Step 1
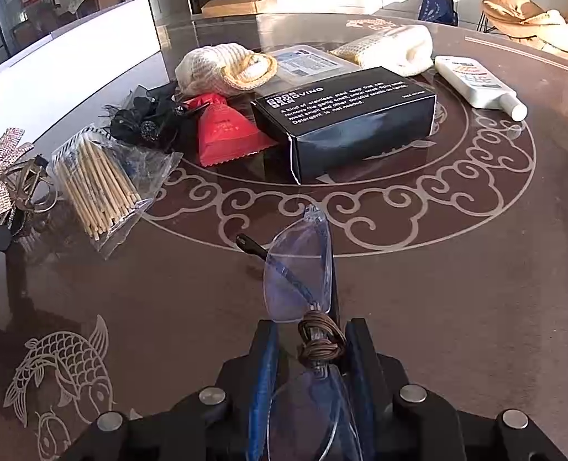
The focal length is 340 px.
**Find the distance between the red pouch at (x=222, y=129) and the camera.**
The red pouch at (x=222, y=129) sits about 182 millimeters away.

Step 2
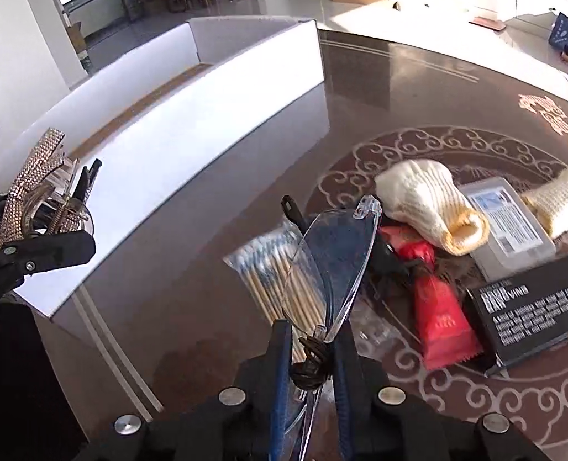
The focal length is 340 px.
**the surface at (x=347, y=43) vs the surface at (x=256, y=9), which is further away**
The surface at (x=256, y=9) is the farther one.

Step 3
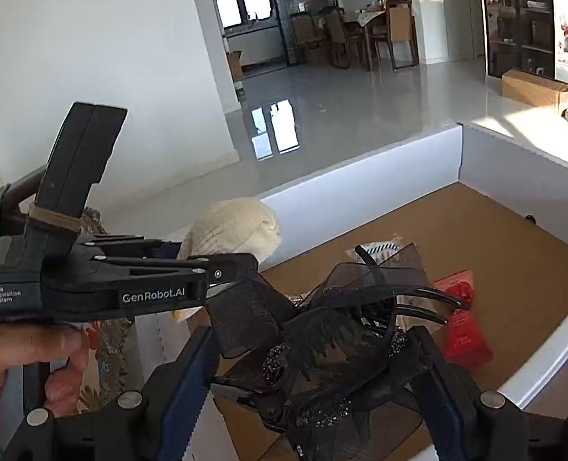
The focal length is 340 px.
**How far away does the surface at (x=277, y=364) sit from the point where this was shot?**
Its depth is about 115 millimeters.

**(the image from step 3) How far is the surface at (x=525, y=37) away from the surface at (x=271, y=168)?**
Best guess: 2630 millimeters.

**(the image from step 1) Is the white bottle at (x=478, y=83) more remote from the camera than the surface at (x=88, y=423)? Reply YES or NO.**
YES

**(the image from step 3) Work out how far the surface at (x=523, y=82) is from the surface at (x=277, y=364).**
Around 2936 millimeters.

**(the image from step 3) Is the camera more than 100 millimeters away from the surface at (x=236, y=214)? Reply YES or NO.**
YES

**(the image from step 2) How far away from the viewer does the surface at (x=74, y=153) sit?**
I'd estimate 489 millimeters.

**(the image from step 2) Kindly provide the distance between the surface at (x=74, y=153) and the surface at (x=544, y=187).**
Just about 645 millimeters.

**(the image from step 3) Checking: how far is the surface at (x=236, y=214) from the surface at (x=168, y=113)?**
Roughly 1771 millimeters in a straight line.

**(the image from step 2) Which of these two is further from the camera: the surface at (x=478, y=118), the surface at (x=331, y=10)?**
My answer is the surface at (x=331, y=10).

